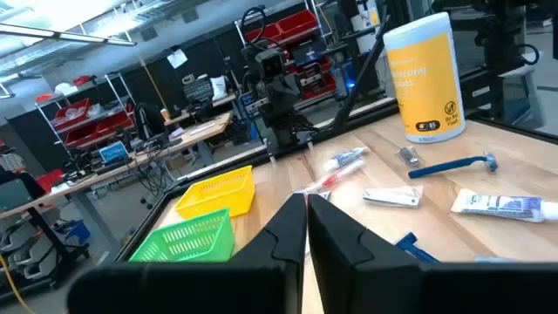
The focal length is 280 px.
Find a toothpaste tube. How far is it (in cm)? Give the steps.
Location: (343, 158)
Endpoints: (323, 168), (366, 147)
Size in the image = √((366 − 323)² + (168 − 147)²) = 48 px
True size ≈ 10.5 cm
Depth = focal length × true size / size in the image = 280 × 10.5 / 48 = 61.2 cm
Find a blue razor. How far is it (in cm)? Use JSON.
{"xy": [462, 162], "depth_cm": 40.5}
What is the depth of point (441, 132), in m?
0.51
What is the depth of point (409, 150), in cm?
50.3
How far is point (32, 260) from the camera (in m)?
2.44
